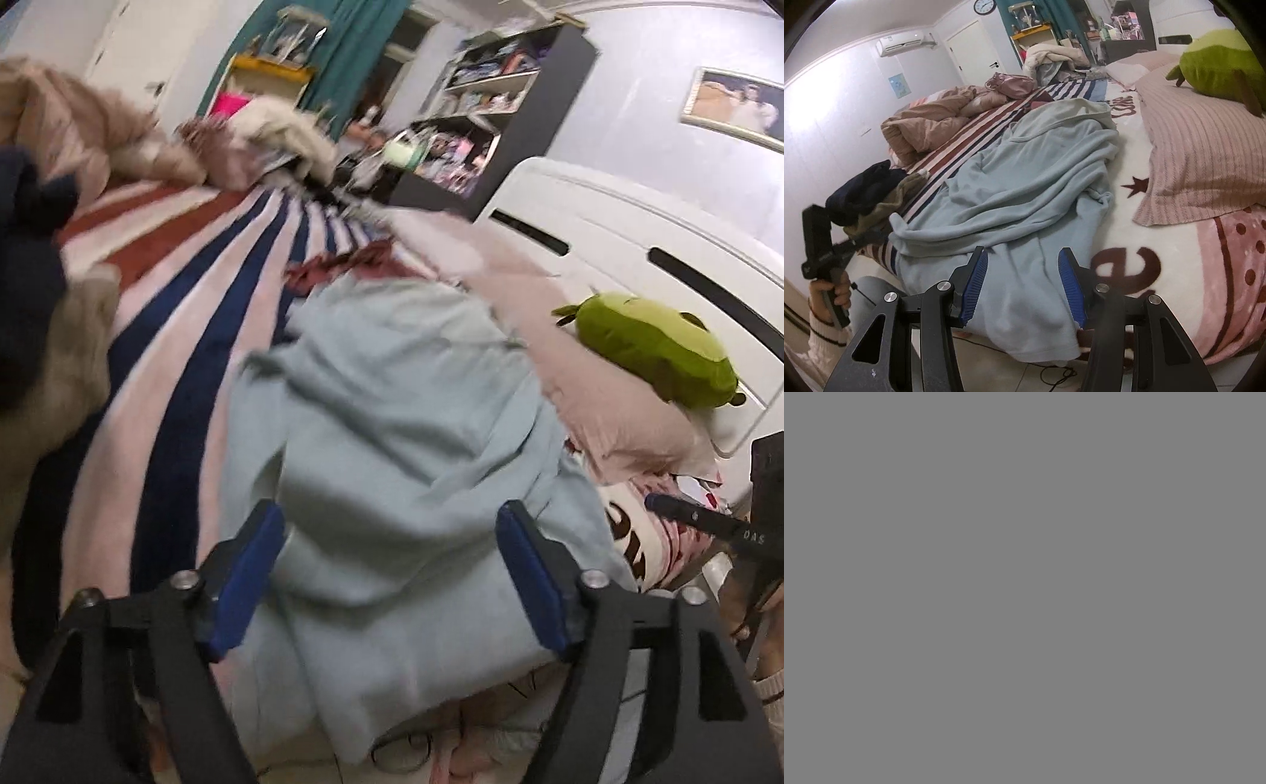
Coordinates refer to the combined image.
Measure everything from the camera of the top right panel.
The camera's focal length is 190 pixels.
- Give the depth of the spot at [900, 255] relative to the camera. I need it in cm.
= 30.2
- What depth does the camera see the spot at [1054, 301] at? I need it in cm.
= 15.2
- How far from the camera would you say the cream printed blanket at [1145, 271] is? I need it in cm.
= 13.9
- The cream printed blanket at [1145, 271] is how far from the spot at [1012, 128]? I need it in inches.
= 17.4
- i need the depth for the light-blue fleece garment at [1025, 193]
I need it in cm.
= 25.5
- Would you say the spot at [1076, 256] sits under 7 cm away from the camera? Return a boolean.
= False
